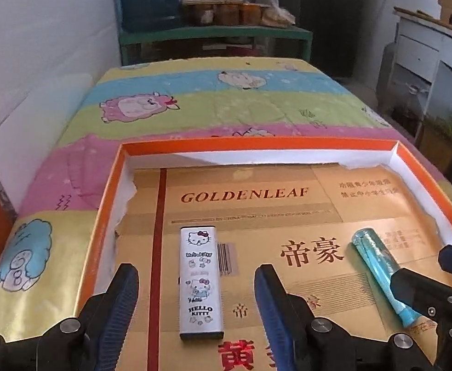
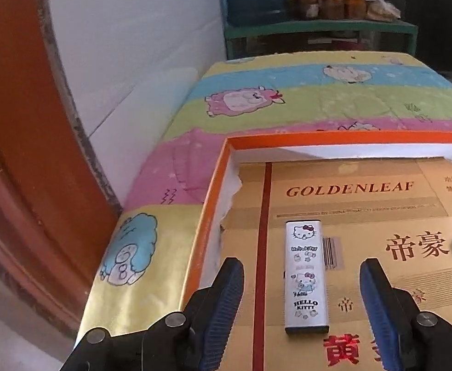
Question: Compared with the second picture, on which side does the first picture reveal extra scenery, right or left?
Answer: right

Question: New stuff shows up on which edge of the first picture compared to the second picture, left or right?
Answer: right

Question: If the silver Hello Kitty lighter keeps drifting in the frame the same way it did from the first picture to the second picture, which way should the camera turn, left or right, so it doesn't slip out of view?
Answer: right

